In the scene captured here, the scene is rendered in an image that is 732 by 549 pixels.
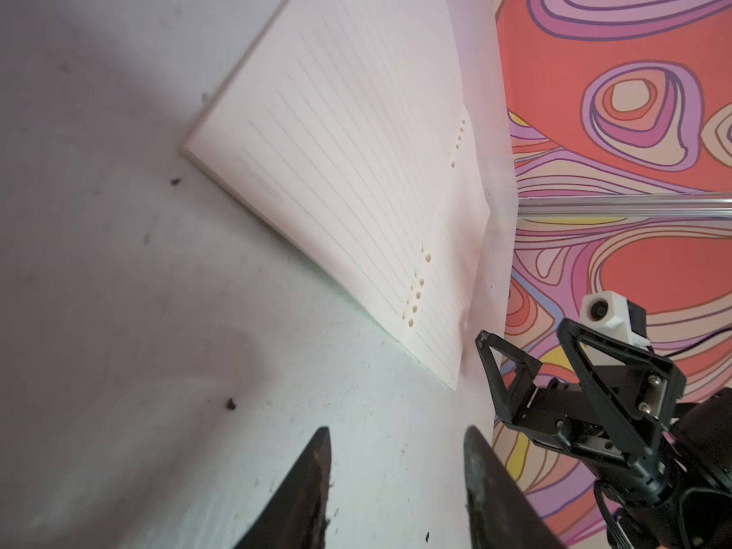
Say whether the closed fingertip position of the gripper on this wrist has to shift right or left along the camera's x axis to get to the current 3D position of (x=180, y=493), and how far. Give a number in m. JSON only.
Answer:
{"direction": "left", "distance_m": 0.059}

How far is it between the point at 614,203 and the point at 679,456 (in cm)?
57.5

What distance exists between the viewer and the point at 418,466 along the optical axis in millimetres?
235

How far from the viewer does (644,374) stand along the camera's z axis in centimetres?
19.1

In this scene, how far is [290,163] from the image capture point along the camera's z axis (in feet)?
0.355

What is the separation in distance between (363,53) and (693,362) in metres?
0.725

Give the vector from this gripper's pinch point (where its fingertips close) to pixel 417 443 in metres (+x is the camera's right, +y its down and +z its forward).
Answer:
(0.030, 0.069, 0.133)

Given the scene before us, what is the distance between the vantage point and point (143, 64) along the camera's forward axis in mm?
73

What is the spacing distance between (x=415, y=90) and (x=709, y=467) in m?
0.334

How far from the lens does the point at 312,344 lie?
0.412 feet

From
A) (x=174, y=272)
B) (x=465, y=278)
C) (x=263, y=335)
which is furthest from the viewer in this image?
(x=465, y=278)

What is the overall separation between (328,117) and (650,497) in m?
0.333

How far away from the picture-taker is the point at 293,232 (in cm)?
11.2

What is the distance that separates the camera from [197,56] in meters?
0.082

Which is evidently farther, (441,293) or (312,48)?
(441,293)

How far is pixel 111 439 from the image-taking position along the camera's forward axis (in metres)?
0.074

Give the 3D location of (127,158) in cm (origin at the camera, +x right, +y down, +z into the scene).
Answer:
(-5.2, -2.4, 7.2)

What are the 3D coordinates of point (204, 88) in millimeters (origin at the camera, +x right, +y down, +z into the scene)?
(-41, -46, 84)

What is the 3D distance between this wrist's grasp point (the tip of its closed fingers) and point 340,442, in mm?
61

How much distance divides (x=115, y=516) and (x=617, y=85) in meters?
0.649

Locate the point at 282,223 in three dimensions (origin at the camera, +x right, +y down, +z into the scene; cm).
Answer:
(-2.8, -1.6, 10.7)

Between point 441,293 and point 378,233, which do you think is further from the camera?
point 441,293

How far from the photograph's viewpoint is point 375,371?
168 mm

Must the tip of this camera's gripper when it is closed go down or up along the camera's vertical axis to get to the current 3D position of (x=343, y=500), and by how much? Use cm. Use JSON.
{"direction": "down", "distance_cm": 5.5}

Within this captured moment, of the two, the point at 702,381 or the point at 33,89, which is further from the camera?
the point at 702,381

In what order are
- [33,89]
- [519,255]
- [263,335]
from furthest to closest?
[519,255] → [263,335] → [33,89]

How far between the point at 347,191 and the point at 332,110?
0.099ft
